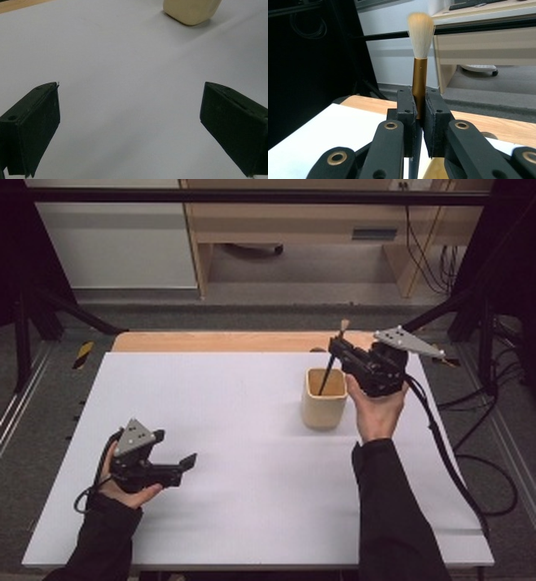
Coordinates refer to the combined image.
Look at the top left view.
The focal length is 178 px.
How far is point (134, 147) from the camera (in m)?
0.173
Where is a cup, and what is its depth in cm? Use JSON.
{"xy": [194, 2], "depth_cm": 28.9}
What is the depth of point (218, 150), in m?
0.176
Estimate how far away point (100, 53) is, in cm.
26.3
